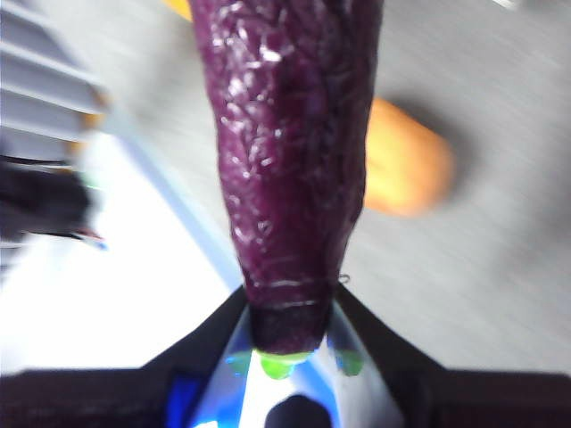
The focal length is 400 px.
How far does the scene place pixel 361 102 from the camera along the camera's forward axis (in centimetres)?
7.9

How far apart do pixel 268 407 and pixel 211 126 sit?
0.242 m

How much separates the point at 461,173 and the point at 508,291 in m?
0.076

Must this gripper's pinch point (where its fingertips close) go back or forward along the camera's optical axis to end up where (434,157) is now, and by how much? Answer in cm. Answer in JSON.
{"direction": "forward", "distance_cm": 9.9}

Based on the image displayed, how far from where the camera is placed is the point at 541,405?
5.4 cm

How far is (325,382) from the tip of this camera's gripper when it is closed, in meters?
0.197

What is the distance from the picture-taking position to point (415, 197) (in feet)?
0.758

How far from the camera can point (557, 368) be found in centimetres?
22.8

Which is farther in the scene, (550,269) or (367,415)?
(550,269)

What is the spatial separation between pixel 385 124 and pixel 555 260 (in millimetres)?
124

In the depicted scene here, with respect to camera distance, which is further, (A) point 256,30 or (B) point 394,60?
(B) point 394,60

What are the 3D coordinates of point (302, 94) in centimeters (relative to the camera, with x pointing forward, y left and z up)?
(7.2, -0.2, 2.1)

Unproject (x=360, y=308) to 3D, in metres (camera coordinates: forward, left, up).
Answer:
(0.110, -0.019, -0.026)

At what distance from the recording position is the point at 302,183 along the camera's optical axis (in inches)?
3.24

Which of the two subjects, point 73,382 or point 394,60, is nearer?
point 73,382

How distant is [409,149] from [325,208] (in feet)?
0.502

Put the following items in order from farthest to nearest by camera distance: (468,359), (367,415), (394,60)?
1. (394,60)
2. (468,359)
3. (367,415)

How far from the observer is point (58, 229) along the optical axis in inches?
15.78

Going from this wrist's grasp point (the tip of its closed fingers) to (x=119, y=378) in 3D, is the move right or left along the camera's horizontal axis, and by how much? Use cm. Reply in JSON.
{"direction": "left", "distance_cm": 2.4}

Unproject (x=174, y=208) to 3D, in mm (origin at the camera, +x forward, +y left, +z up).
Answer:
(383, 113, 4)

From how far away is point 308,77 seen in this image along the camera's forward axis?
70 millimetres

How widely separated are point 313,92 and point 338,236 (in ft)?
0.122

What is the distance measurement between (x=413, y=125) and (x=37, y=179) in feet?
1.152

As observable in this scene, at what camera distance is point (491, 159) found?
0.247 meters

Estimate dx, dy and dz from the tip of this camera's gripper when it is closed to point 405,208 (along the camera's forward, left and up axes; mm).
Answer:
(101, -66, 29)

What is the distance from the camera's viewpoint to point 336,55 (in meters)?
0.070

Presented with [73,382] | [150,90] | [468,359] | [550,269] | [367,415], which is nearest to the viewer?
[73,382]
